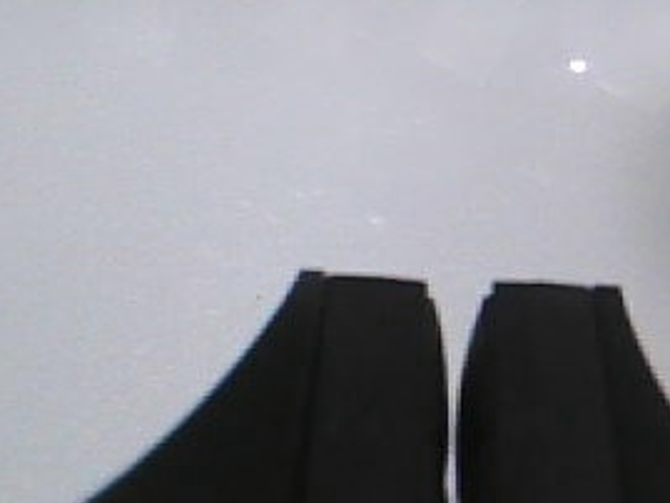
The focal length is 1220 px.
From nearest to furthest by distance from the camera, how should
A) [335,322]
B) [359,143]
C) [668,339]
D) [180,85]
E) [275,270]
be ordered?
[335,322]
[668,339]
[275,270]
[359,143]
[180,85]

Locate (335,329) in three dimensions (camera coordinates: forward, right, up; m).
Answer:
(0.107, 0.000, -0.007)

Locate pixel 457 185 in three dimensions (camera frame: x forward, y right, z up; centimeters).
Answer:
(51.2, 5.1, 2.7)

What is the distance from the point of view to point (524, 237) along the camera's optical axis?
0.49m

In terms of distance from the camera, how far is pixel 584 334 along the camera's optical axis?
106 mm

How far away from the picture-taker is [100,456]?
16.78 inches

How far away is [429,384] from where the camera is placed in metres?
0.10

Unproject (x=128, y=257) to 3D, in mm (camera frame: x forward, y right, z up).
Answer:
(490, -80, -2)

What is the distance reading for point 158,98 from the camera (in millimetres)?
561

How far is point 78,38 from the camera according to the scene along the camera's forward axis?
59.6 centimetres

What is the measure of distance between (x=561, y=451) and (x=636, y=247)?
405 mm

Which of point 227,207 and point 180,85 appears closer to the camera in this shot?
point 227,207

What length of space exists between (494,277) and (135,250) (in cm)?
14.0

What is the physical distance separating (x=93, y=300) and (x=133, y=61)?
15.1 cm

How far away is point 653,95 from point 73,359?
0.916 ft

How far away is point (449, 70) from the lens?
57.0cm

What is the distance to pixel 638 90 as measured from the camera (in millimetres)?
554

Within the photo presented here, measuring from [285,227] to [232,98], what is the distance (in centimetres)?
9.0

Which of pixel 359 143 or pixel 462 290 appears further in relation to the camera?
pixel 359 143

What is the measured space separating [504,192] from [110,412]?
7.07 inches

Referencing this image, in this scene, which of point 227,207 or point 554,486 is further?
point 227,207

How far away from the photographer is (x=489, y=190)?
1.670 feet

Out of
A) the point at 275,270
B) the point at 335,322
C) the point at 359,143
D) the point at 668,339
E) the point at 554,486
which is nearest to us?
the point at 554,486
